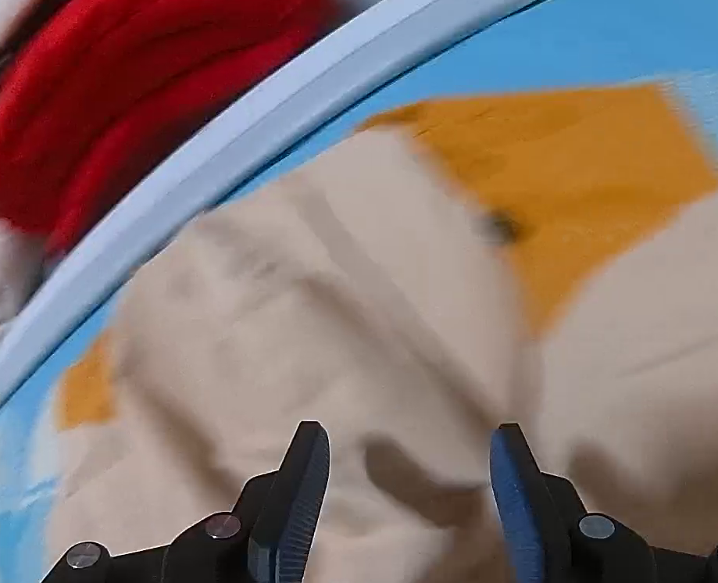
Measure the point at (215, 132) to the point at (423, 380), straight line. Report lengths in inches. Answer: 16.3
Which of the point at (244, 155) and the point at (463, 373) is at the greater distance from the camera? Answer: point at (244, 155)
in the picture how much farther away the point at (26, 83) is than the point at (509, 73)
Report lengths in inches. Answer: 4.6
